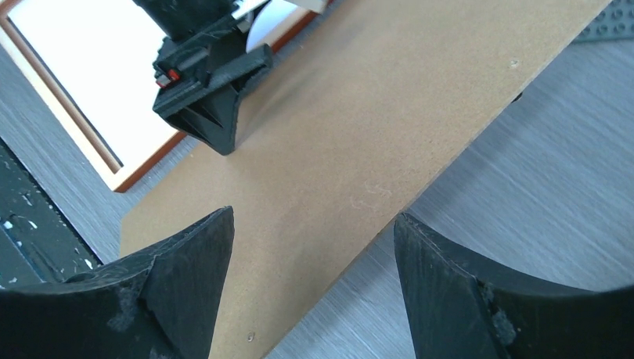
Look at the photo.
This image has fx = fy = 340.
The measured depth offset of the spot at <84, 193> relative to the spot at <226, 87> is 139 mm.
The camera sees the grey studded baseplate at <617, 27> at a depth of 352 mm.
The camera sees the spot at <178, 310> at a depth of 94 mm.
